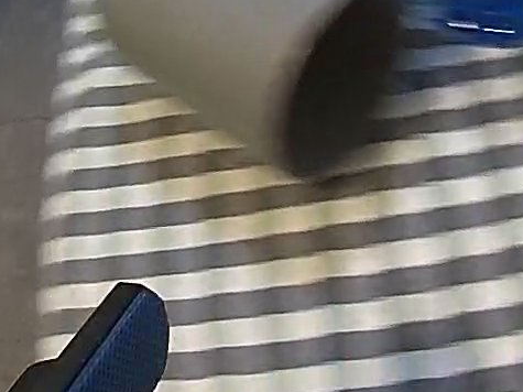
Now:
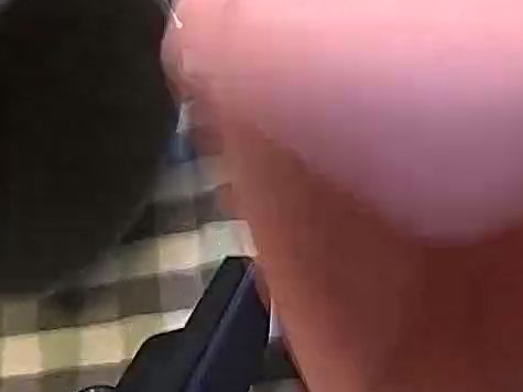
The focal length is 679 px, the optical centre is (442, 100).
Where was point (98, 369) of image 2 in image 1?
[352, 225]
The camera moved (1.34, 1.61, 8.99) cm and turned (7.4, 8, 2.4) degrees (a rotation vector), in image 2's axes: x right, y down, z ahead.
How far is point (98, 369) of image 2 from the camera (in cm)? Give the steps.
Match in image 1: (352, 225)
Lens distortion: too large to triangulate
Estimated depth ≈ 11.9 cm
